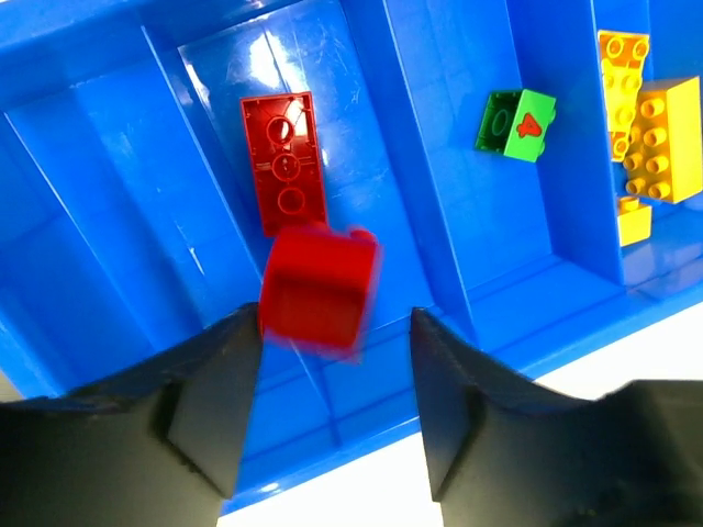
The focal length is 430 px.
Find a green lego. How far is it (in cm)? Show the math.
Location: (519, 115)
Edges: (507, 156), (527, 89)
Size in pixels = sqrt((527 - 507)^2 + (156 - 89)^2) = 70 px
True size: about 3.2 cm
Distance from the camera = focal length * true size / size in pixels = 430 * 3.2 / 70 = 19.7 cm
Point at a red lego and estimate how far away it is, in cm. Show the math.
Location: (279, 121)
Edges: (253, 167), (319, 158)
Size in pixels = sqrt((319 - 253)^2 + (167 - 158)^2) = 67 px
True size: about 3.1 cm
Distance from the camera = focal length * true size / size in pixels = 430 * 3.1 / 67 = 19.9 cm
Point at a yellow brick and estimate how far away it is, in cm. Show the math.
Location: (662, 161)
Edges: (660, 82), (665, 200)
Size in pixels = sqrt((665 - 660)^2 + (200 - 82)^2) = 118 px
True size: about 6.5 cm
Distance from the camera = focal length * true size / size in pixels = 430 * 6.5 / 118 = 23.7 cm
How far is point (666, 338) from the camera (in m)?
0.324
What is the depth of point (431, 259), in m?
0.232
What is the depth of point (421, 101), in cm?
22.4
